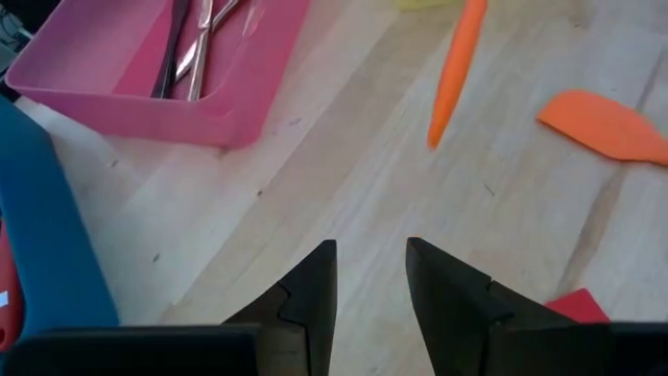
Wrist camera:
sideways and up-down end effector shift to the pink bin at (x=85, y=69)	left 23 centimeters; up 6 centimeters
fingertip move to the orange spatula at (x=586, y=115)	right 15 centimeters; up 3 centimeters; forward 13 centimeters
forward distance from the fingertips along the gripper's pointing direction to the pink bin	22 centimeters
